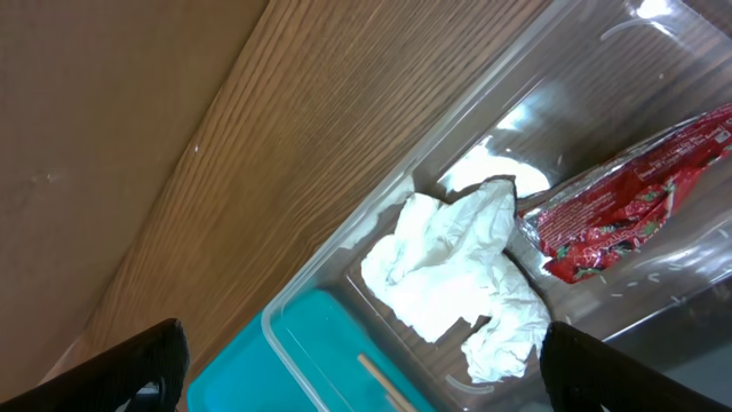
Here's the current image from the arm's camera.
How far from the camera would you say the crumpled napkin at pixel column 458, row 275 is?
25.6 cm
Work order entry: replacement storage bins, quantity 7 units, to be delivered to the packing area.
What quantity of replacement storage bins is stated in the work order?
7 units
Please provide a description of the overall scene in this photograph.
A clear plastic container rests on a brown wood-grain surface and holds a crumpled white tissue or napkin and a red wrapper with printed text. A flat turquoise object and a thin tan stick are visible near the bottom, partly seen through the container's edge. Two black gripper fingers reach into the view from the lower corners.
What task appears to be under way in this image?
The gripper appears to be positioned to pick up or place items at the clear container.
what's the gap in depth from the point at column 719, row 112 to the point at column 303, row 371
18.3 cm
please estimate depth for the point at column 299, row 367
37.7 cm
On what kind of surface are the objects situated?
The objects are situated on a brown surface with a visible wood grain.
